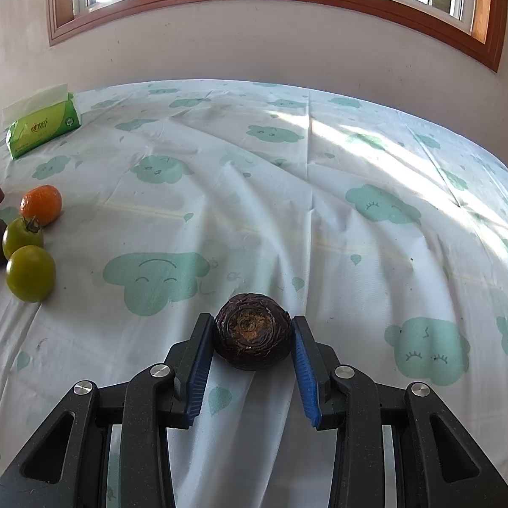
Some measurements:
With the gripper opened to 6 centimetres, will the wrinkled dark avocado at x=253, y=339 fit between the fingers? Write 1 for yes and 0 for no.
1
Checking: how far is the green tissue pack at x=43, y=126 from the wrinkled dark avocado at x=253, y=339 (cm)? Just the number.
43.4
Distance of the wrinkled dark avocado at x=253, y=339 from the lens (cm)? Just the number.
10.5
